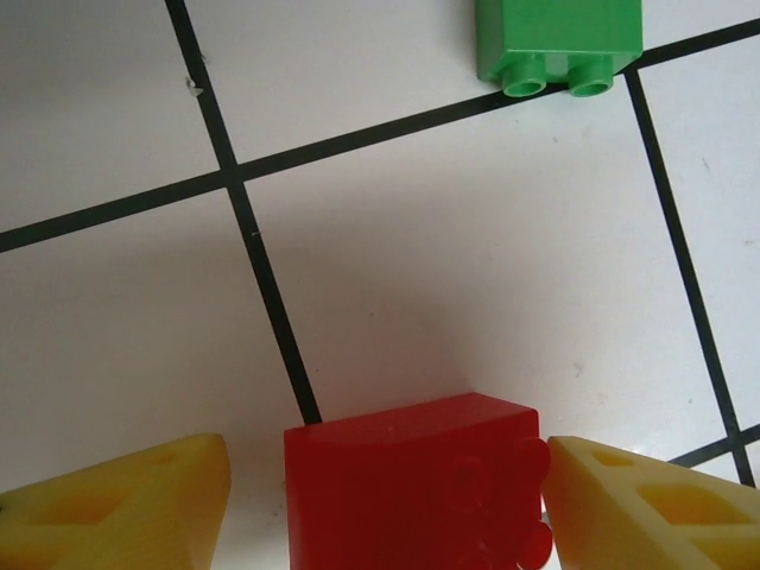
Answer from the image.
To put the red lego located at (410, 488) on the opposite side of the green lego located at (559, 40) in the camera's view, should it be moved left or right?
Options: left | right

right

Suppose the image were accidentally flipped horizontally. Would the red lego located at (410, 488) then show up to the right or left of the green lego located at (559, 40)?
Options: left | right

right

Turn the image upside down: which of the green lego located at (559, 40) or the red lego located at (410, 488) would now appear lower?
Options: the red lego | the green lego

the green lego

